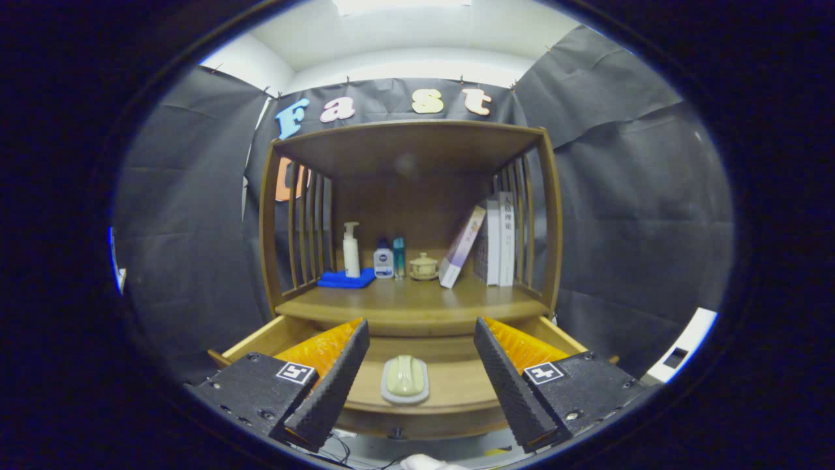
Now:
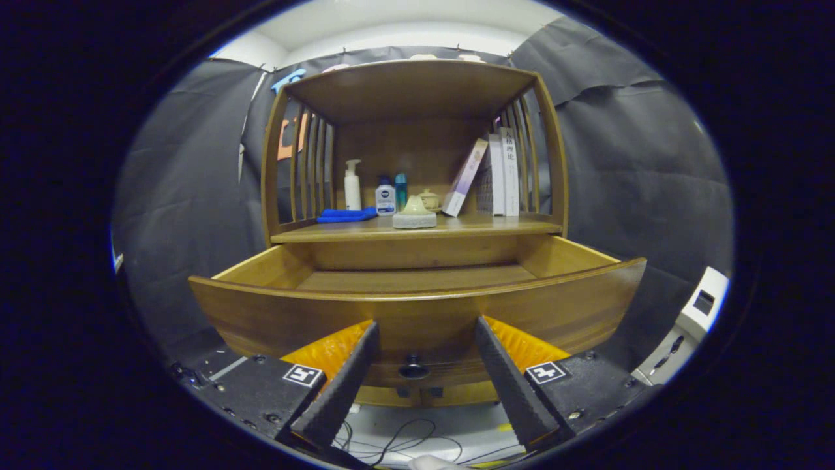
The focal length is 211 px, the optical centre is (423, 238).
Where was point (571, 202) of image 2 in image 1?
[570, 251]
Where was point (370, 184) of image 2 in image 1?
[368, 246]
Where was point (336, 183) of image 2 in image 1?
[335, 238]
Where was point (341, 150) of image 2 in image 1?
[340, 204]
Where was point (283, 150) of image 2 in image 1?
[282, 192]
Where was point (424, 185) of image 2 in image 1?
[421, 248]
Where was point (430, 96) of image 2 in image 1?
[428, 157]
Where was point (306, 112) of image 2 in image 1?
[302, 167]
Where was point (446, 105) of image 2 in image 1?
[445, 164]
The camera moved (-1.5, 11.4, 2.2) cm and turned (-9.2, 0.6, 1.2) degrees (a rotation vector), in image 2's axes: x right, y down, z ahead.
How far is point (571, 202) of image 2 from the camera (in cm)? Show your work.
In image 1: (570, 251)
Lens distortion: too large to triangulate
Estimated depth ≈ 76.4 cm
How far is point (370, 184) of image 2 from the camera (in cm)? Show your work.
In image 1: (368, 246)
Lens distortion: too large to triangulate
Estimated depth ≈ 62.8 cm
